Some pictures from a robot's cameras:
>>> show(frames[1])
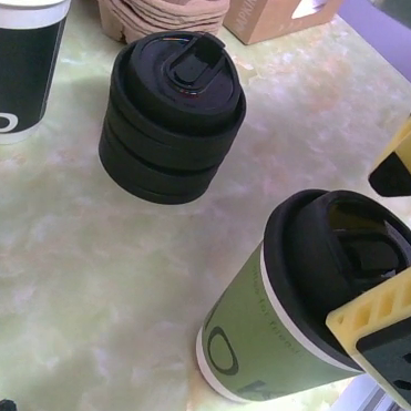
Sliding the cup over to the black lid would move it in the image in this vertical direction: up.
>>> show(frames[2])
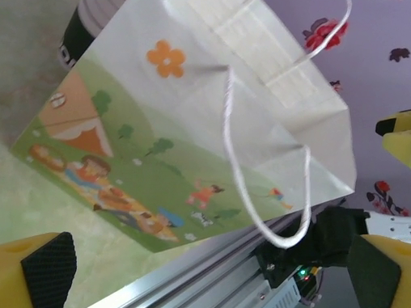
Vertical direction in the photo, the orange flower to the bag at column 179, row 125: down.
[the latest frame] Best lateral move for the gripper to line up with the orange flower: left.
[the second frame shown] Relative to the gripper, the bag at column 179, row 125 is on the left.
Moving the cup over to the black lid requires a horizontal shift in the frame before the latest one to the left.
